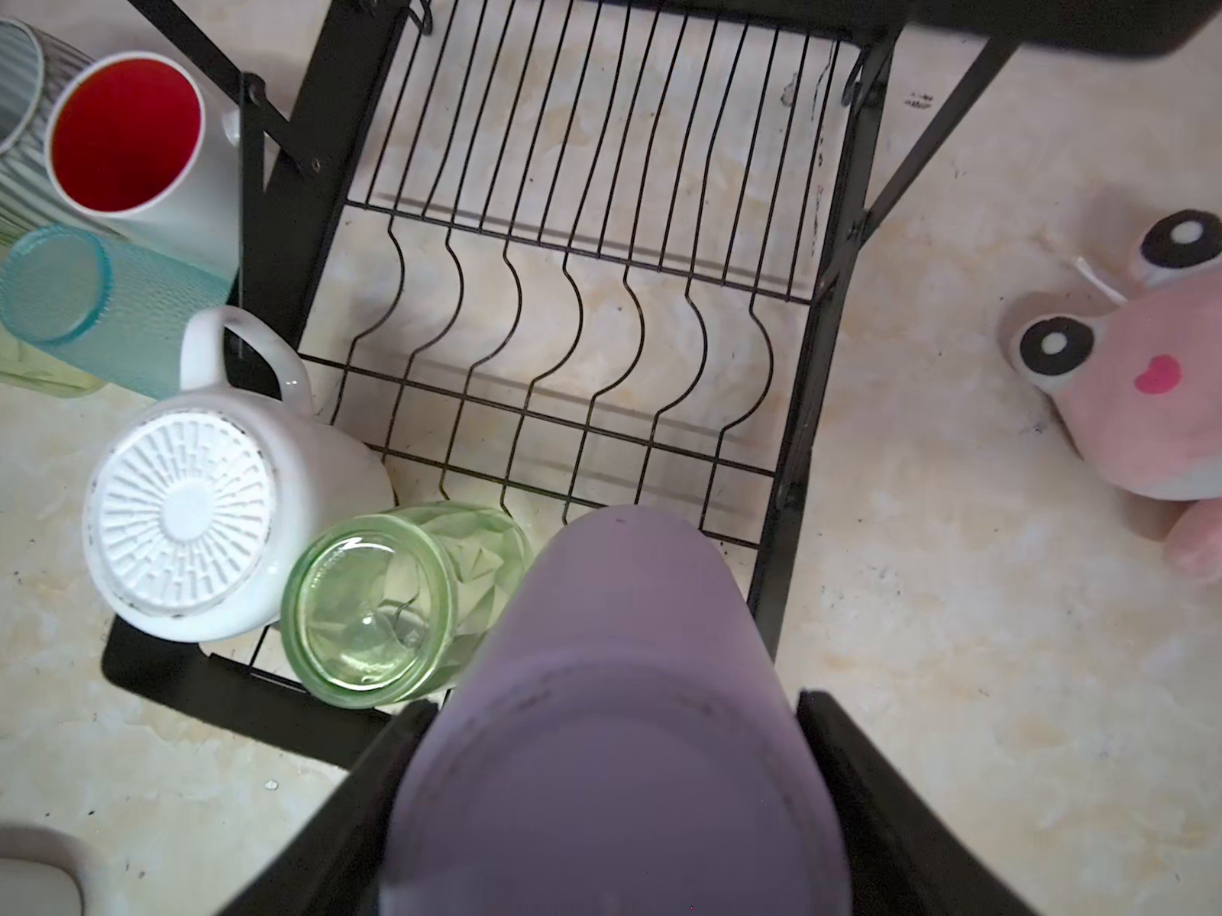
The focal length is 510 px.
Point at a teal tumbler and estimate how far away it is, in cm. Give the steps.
Pixel: (96, 300)
Edge pixels: (80, 368), (129, 243)
Size in pixels = √((129 − 80)² + (368 − 243)²) = 134 px
True size ≈ 6.0 cm
Depth = focal length × true size ÷ size in pixels = 510 × 6.0 ÷ 134 = 22.8 cm
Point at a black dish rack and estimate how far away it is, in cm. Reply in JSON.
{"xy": [549, 131], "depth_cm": 30.5}
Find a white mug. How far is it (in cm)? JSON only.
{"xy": [228, 478], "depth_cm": 19.5}
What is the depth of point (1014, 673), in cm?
26.9
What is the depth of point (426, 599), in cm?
18.5
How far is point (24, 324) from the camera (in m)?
0.229
